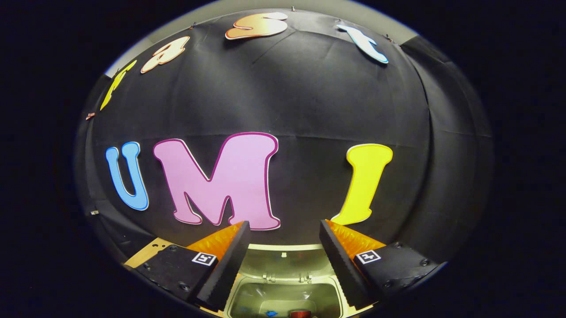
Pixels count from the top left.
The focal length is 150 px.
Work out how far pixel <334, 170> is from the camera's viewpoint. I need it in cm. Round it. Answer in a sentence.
The depth is 34 cm.
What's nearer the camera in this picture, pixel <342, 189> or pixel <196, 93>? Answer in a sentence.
It looks like pixel <196, 93> is nearer.
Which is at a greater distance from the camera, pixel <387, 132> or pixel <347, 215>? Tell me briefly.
Farther: pixel <347, 215>
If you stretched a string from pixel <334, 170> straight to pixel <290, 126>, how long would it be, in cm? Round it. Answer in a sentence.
They're about 16 cm apart.
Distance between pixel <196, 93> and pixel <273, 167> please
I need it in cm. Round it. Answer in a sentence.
The distance is about 29 cm.
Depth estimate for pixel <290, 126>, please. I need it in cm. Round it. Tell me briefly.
Approximately 31 cm.
